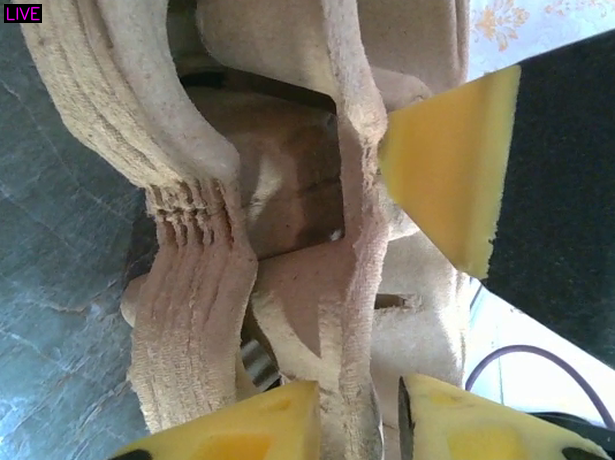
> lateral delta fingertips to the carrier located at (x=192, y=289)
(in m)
0.038 meters to the left
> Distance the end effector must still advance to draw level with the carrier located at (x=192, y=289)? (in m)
About 0.016 meters
